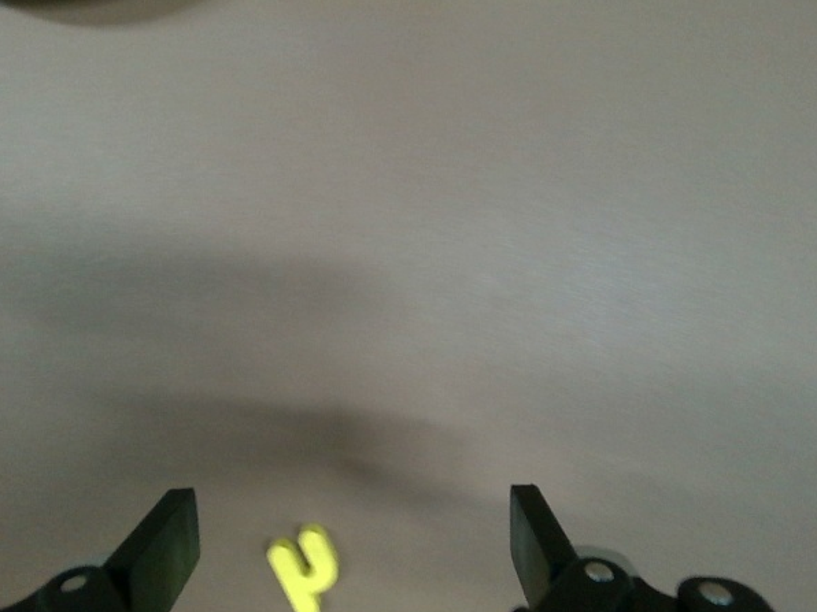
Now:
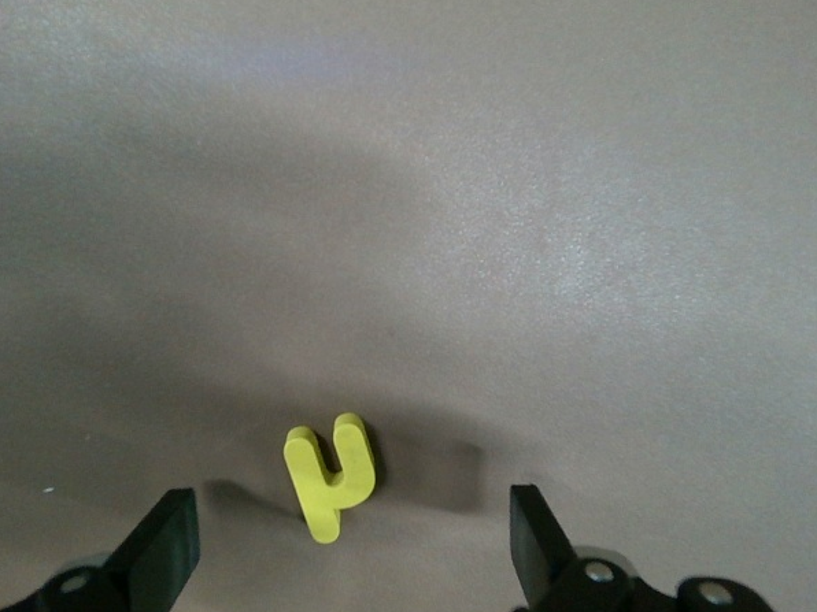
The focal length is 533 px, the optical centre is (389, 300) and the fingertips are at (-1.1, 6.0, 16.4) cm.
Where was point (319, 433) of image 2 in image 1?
[293, 539]
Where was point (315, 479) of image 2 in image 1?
[294, 573]
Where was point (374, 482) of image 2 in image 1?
[339, 569]
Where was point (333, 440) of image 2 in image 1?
[302, 543]
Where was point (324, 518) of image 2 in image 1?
[305, 601]
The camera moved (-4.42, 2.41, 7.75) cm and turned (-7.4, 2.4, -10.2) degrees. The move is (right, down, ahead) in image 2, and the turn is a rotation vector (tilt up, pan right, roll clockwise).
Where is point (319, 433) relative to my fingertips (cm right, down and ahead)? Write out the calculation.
Same point in image 1: (293, 539)
Lens distortion: small
Corrected for the turn = (293, 539) rotated by (7.4, -2.4, 10.2) degrees = (241, 441)
Shift in x = 241 - 319 = -78 px
Pixels from centre = 241 - 389 = -148 px
Depth = (focal length * move right - pixels from centre * move ahead) / shift = (533 * (-4.42) - (-148) * 7.75) / (-78) = (-2355.86 - (-1147)) / (-78) = -1208.86 / (-78) = 15.5 cm
Right of the camera = (x - centre x) * depth / focal length = (319 - 389) * 15.5 / 533 = -2.0 cm
Down from the camera = (y - centre y) * depth / focal length = (433 - 300) * 15.5 / 533 = 3.9 cm
Offset = (right, down, depth) - fingertips = (-2.0, 3.9, 15.5) - (-1.1, 6.0, 16.4) = (-0.9, -2.1, -0.9) cm
If I closed now, would that point be between the fingertips? no
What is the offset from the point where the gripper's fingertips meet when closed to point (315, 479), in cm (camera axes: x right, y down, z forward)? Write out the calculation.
Same point in image 1: (294, 573)
Lens distortion: small
Corrected for the turn = (294, 573) rotated by (7.4, -2.4, 10.2) degrees = (237, 472)
Shift in x = 237 - 315 = -78 px
Pixels from centre = 237 - 389 = -152 px
Depth = (focal length * move right - pixels from centre * move ahead) / shift = (533 * (-4.42) - (-152) * 7.75) / (-78) = (-2355.86 - (-1178)) / (-78) = -1177.86 / (-78) = 15.1 cm
Right of the camera = (x - centre x) * depth / focal length = (315 - 389) * 15.1 / 533 = -2.1 cm
Down from the camera = (y - centre y) * depth / focal length = (479 - 300) * 15.1 / 533 = 5.1 cm
Offset = (right, down, depth) - fingertips = (-2.1, 5.1, 15.1) - (-1.1, 6.0, 16.4) = (-1.0, -0.9, -1.3) cm
If I closed now, would that point be between the fingertips? maybe
